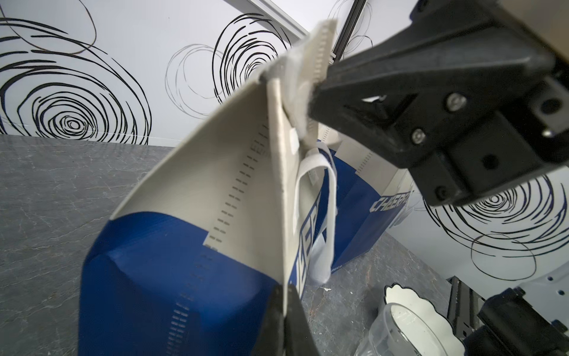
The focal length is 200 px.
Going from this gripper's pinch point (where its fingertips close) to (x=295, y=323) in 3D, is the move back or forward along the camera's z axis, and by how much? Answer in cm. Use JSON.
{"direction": "back", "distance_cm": 2.7}

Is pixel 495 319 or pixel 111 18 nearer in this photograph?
pixel 495 319

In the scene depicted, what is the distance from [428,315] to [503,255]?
37.0cm

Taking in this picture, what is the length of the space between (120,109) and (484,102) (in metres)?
0.646

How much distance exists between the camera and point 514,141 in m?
0.088

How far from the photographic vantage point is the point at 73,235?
0.268 m

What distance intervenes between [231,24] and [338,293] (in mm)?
678

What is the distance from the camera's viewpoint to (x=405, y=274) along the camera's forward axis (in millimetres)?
515

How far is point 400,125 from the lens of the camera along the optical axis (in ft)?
0.371

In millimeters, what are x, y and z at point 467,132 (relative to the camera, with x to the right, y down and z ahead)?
(95, -23, 102)

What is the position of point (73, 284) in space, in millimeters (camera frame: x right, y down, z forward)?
(-238, 111, 226)

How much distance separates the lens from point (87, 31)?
15.65 inches

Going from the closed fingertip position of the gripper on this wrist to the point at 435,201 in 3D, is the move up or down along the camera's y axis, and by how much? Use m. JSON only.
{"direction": "up", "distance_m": 0.039}

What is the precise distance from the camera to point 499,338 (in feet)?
1.021

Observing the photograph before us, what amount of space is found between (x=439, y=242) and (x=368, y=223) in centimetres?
46.2

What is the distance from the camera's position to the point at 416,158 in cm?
11.5

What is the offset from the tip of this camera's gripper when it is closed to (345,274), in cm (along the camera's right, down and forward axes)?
(13.5, 13.8, 32.8)

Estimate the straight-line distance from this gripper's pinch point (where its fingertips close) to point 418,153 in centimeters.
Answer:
10.1

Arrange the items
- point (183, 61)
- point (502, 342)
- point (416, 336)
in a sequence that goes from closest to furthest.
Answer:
1. point (416, 336)
2. point (502, 342)
3. point (183, 61)

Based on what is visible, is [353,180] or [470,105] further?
[353,180]

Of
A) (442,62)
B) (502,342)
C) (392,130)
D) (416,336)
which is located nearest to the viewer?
(442,62)

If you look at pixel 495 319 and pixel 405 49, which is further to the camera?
pixel 495 319

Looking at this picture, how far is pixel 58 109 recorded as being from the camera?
0.420 metres

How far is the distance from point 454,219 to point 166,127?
2.945 feet

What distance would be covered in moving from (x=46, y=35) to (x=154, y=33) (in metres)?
0.182

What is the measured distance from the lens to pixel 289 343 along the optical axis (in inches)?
2.42

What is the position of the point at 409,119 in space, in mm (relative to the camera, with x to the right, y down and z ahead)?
(69, -31, 109)
